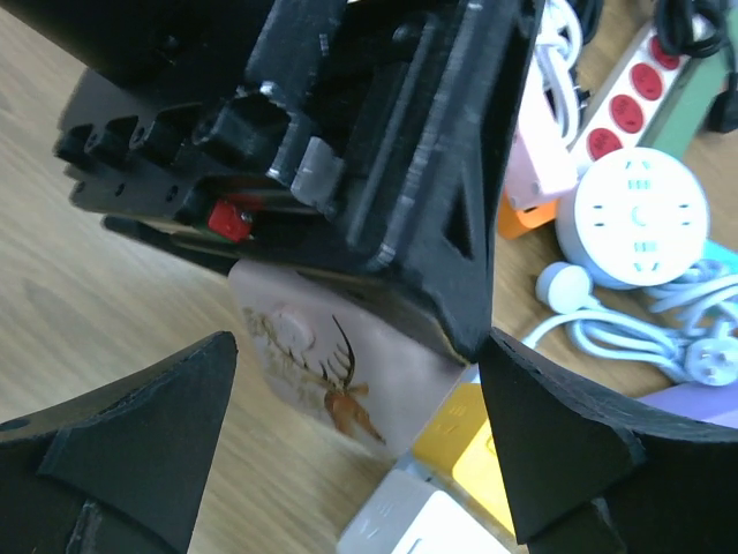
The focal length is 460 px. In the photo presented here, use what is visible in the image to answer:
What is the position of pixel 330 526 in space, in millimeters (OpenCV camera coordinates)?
(-26, 155, 285)

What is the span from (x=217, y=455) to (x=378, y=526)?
0.352 feet

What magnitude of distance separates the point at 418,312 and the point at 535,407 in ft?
0.14

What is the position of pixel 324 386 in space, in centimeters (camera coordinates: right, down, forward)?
(-1.3, 2.9, 12.4)

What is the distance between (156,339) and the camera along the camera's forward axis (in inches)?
10.95

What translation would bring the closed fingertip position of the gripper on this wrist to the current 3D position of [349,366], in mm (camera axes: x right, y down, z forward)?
(0, 2, -36)

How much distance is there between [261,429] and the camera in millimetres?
285

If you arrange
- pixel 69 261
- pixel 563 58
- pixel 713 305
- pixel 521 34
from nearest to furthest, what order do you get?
pixel 521 34 → pixel 69 261 → pixel 713 305 → pixel 563 58

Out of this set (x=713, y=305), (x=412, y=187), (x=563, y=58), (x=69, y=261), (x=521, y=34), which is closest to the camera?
(x=412, y=187)

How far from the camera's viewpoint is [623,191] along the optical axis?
0.32 metres

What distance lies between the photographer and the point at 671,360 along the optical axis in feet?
1.17

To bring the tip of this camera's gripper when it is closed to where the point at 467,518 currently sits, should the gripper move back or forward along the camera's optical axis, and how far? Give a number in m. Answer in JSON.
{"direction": "forward", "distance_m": 0.071}

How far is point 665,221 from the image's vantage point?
0.32 metres

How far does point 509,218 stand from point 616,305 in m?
0.12

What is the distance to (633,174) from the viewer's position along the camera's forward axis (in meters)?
0.32

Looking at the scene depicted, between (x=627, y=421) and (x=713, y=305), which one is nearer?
(x=627, y=421)

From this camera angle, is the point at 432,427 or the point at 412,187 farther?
the point at 432,427

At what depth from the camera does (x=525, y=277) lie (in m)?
0.36

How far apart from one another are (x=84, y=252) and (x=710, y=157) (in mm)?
545

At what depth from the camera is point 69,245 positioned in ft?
0.90

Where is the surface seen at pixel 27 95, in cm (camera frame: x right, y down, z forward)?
(-21.7, -11.7, 28.4)

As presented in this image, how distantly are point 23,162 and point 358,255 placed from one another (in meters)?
0.31

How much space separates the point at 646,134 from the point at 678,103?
3.6 centimetres

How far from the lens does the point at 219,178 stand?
0.07 m

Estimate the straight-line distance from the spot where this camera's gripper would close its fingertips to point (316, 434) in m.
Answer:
0.17

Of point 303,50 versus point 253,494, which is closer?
point 303,50

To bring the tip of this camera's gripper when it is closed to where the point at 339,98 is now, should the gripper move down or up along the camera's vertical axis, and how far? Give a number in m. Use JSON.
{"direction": "up", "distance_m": 0.050}
